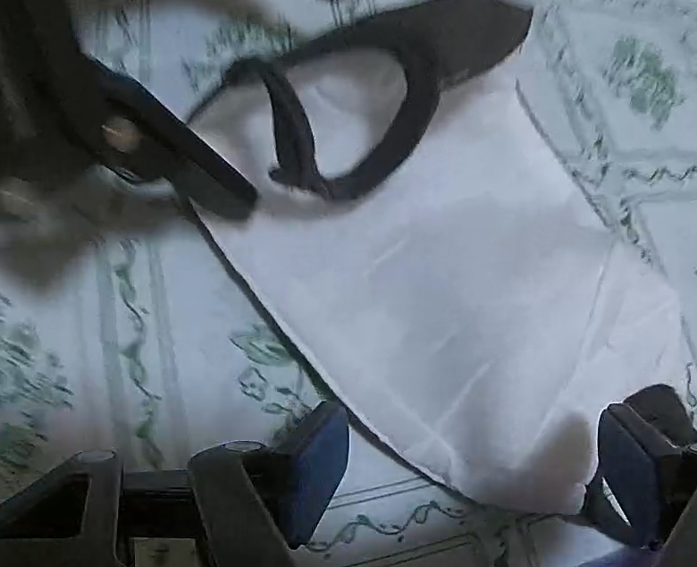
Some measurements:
Input: Tell me the distance from the viewpoint to the point at column 693, row 405. In inches, please.
Output: 7.3
Input: how far is the point at column 177, row 390 from the point at column 693, row 405 in real life
In inches, please.
Output: 6.0
Input: Along the viewing direction, how far away is the point at column 74, row 173 (inches)?
Output: 5.1
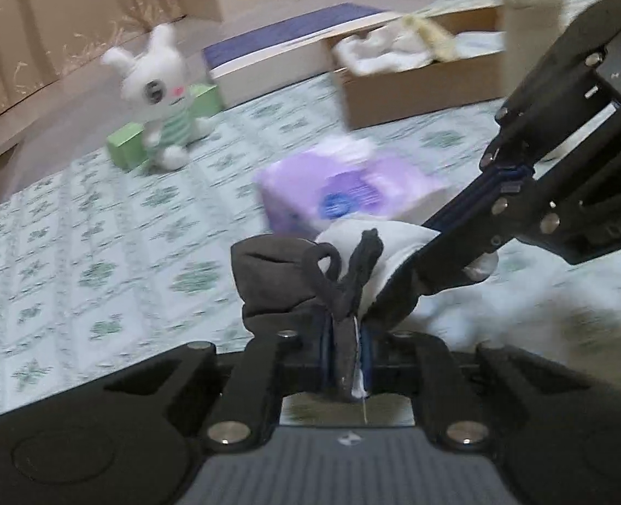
Input: Tell me the distance from the viewpoint to the point at column 297, row 29. In inches, please.
Output: 27.4
Input: how far is the point at column 193, row 279 from the point at column 556, row 230 in real life
In inches, please.
Output: 12.5
Input: Along the viewing direction, how far away is the point at column 556, row 230 (inches)?
Output: 4.0
